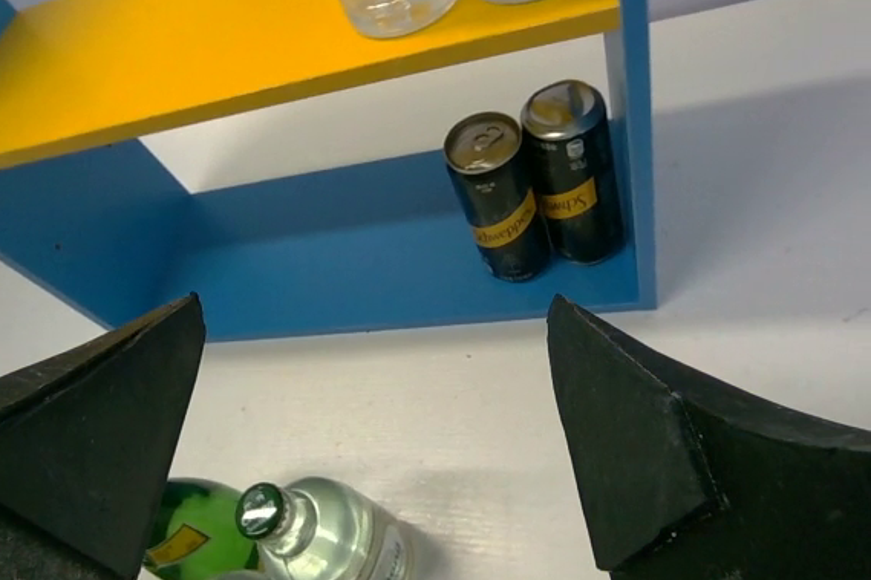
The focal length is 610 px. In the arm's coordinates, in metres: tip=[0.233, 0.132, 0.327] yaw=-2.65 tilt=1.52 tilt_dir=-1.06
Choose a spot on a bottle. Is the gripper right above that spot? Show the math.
Bottle: at (331, 545)
Going straight down, the gripper lands at: (568, 548)
Error right in the image ≈ -0.110 m
Error up in the image ≈ -0.011 m
Image right, in the arm's axes = (cos(yaw), sin(yaw)) = (cos(-2.65), sin(-2.65)) = (-0.882, -0.472)
Image up, in the arm's axes = (-sin(yaw), cos(yaw)) = (0.472, -0.882)
Move = error right × image right + error up × image up = -0.110 × (-0.882, -0.472) + (-0.011) × (0.472, -0.882) = (0.092, 0.062) m
Goal = tip + move = (0.233, 0.132) + (0.092, 0.062) = (0.325, 0.194) m
Length of the move = √(0.092² + 0.062²) = 0.111 m
Lined up (within 0.02 m)? 0.111 ≥ 0.02, so no
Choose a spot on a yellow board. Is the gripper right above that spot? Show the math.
Yellow board: at (230, 28)
Going straight down, the gripper lands at: (568, 548)
Error right in the image ≈ -0.123 m
Error up in the image ≈ 0.253 m
Image right, in the arm's axes = (cos(yaw), sin(yaw)) = (cos(-2.65), sin(-2.65)) = (-0.882, -0.472)
Image up, in the arm's axes = (-sin(yaw), cos(yaw)) = (0.472, -0.882)
Move = error right × image right + error up × image up = -0.123 × (-0.882, -0.472) + 0.253 × (0.472, -0.882) = (0.228, -0.165) m
Goal = tip + move = (0.233, 0.132) + (0.228, -0.165) = (0.461, -0.033) m
Length of the move = √(0.228² + (-0.165)²) = 0.281 m
Lined up (within 0.02 m)? 0.281 ≥ 0.02, so no
